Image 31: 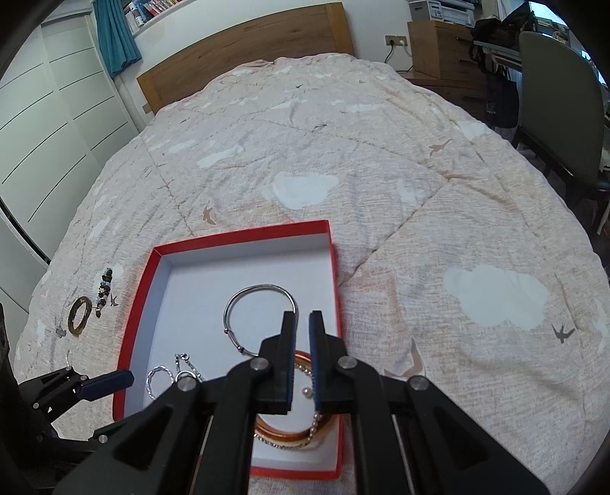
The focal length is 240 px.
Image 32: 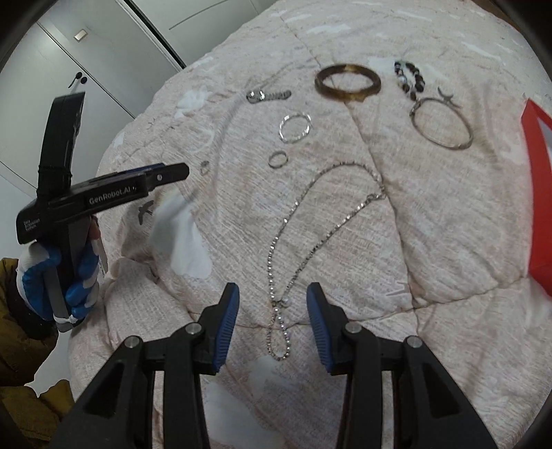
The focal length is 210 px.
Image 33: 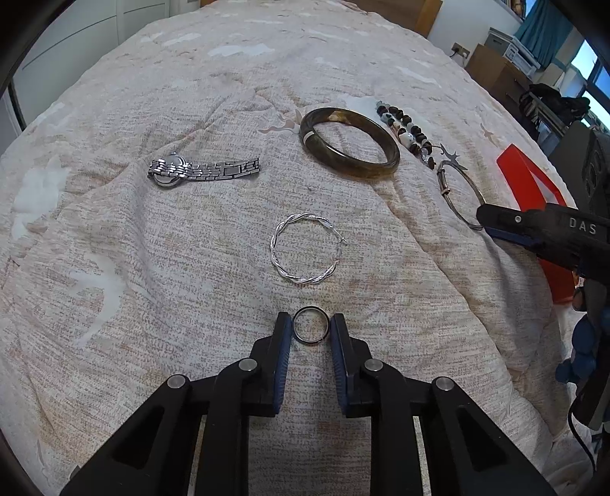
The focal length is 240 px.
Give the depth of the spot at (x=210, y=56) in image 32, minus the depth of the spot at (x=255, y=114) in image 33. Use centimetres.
28.9
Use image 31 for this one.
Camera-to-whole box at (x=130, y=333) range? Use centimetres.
18.4
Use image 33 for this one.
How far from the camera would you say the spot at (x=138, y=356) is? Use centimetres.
8.3
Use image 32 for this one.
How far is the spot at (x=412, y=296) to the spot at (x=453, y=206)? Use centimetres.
7.1
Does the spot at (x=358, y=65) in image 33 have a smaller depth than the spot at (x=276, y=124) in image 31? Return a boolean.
true
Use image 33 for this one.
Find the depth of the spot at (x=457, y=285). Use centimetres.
12.9
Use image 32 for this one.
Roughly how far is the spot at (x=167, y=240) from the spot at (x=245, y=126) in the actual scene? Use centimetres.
15.9
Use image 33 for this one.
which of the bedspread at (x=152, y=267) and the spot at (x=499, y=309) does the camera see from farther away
spot at (x=499, y=309)
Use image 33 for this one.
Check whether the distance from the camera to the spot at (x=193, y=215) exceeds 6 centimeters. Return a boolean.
true
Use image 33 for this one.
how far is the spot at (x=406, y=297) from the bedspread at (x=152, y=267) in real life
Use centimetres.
13.6
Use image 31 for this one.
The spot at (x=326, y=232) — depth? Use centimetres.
21.5
